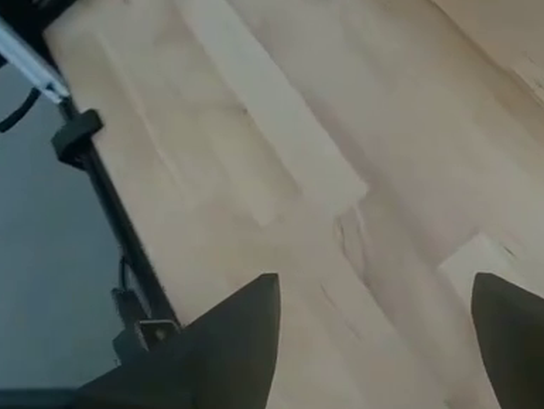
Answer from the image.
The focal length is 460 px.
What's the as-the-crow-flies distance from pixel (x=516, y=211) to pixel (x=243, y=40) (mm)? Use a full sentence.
The Euclidean distance from pixel (x=516, y=211) to pixel (x=243, y=40) measures 302 millimeters.
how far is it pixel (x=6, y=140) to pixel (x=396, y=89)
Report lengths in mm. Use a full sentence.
The distance of pixel (x=6, y=140) from pixel (x=396, y=89) is about 462 millimeters.
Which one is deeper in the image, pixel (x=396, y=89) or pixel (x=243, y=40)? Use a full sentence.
When pixel (x=243, y=40) and pixel (x=396, y=89) are compared by camera distance, the farther is pixel (x=243, y=40).
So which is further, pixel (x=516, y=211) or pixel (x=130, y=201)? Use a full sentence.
As for pixel (x=516, y=211) and pixel (x=130, y=201), the farther away is pixel (x=130, y=201).
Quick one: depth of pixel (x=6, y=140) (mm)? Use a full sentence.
Pixel (x=6, y=140) appears at a camera distance of 580 millimeters.
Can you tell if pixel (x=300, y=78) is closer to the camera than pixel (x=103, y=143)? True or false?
true
